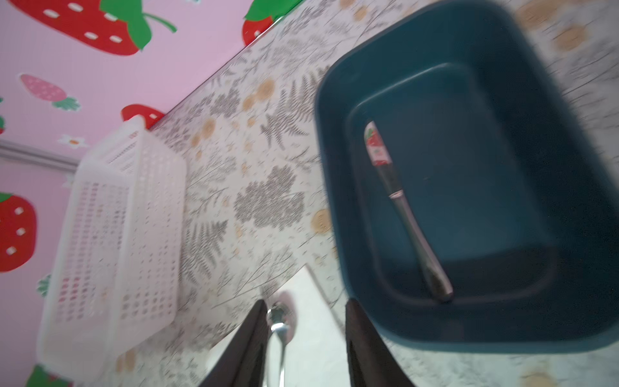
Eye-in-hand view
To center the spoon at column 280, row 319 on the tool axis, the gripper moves 2.9 cm to the left and 16.6 cm down.
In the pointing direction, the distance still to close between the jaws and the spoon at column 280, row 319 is 10.9 cm.
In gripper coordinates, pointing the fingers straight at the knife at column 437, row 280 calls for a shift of 11.9 cm to the right and 6.8 cm down.
